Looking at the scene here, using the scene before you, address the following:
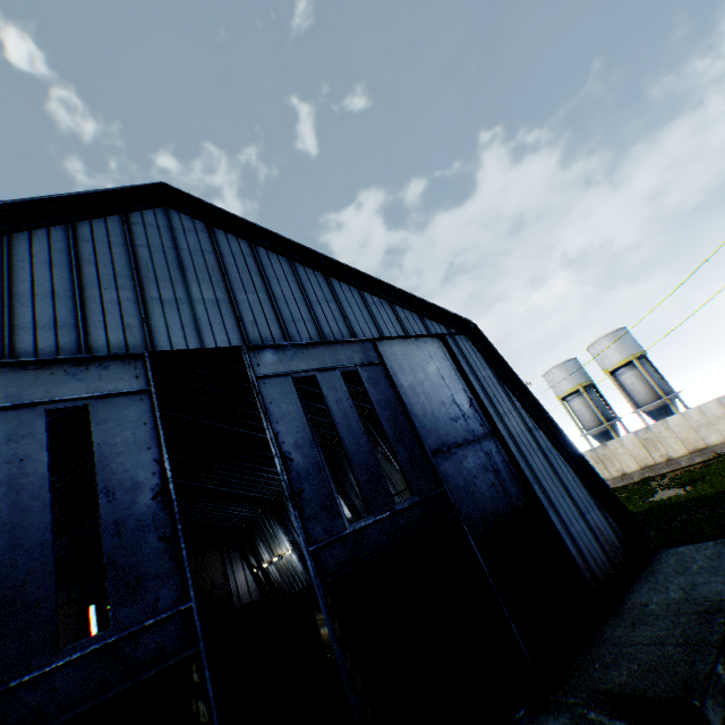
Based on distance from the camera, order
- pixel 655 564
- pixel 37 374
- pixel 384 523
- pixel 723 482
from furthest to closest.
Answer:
pixel 723 482 → pixel 655 564 → pixel 384 523 → pixel 37 374

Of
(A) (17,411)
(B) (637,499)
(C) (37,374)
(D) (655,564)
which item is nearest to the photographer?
(A) (17,411)

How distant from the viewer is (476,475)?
11.8m

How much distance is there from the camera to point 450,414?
1285 cm

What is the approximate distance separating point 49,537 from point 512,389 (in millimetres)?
15244

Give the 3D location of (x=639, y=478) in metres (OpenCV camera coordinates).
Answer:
(23.26, 9.75, 30.44)

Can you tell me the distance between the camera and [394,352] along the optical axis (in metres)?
13.2

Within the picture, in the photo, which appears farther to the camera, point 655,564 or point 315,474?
point 655,564

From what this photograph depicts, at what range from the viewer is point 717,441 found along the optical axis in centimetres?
2642

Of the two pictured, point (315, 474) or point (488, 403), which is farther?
point (488, 403)

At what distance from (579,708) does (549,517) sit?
5.20 meters

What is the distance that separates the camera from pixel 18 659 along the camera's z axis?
529 centimetres

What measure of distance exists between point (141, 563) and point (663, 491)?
101 ft

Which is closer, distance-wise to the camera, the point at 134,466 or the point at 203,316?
the point at 134,466

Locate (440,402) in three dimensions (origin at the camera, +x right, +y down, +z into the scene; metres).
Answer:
(2.77, 1.43, 12.92)

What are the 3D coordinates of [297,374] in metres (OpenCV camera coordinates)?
(-1.87, 0.34, 10.43)

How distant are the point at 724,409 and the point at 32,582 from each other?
37.2m

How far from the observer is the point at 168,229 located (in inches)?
445

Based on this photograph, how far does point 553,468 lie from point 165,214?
16.4 meters

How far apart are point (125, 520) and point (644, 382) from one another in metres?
42.2

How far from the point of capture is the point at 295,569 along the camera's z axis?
3853cm

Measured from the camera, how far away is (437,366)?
14.0 metres

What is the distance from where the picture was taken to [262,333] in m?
10.8
